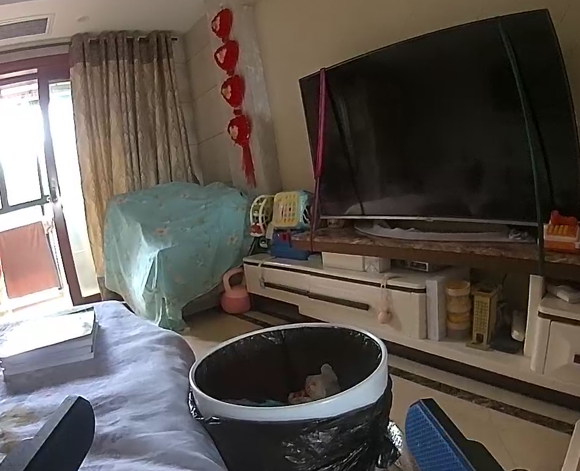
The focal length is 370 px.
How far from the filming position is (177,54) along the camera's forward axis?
2.738 meters

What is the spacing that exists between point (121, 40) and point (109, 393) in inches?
114.19

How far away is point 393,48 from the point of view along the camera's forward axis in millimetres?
1302

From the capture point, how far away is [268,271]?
1842 millimetres

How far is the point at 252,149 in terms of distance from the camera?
86.65 inches

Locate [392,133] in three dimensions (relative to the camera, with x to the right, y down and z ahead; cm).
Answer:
(40.4, -40.9, 141.4)

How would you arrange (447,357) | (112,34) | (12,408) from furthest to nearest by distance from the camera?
(112,34) > (447,357) > (12,408)

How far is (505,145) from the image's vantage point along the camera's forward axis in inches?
41.79

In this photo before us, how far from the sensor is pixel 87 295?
247.1 centimetres

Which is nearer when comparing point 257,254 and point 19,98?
point 257,254

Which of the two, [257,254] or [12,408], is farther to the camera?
[257,254]

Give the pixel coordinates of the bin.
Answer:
[288,403]

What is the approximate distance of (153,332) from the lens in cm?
52.1

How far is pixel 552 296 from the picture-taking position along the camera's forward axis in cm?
93.5

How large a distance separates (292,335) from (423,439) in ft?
1.205

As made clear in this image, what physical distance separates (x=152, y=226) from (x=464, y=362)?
1722 millimetres

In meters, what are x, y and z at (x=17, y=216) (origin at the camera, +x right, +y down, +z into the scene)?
(-2.660, -0.294, 3.028)

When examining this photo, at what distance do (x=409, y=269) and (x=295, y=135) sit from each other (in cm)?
103.5
